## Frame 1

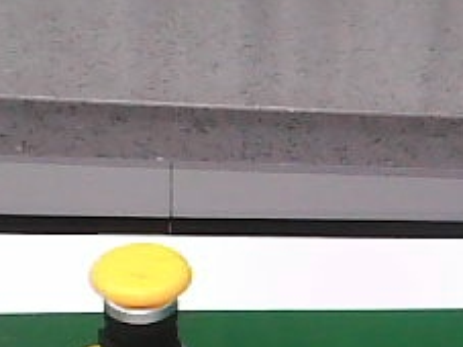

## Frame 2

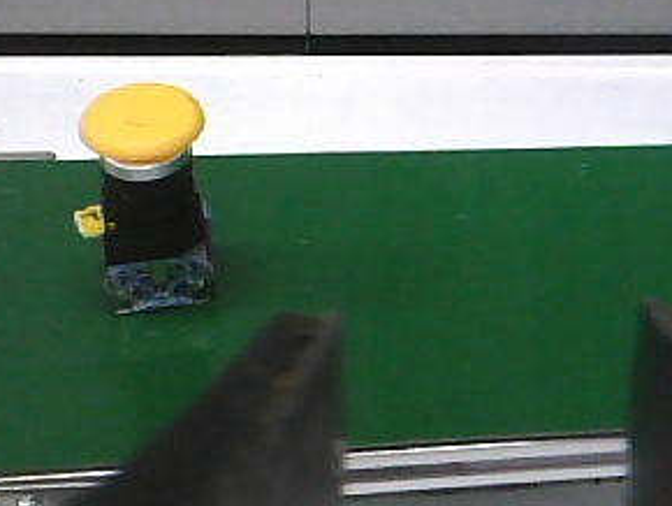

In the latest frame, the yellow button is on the left.
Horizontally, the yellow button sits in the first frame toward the left.
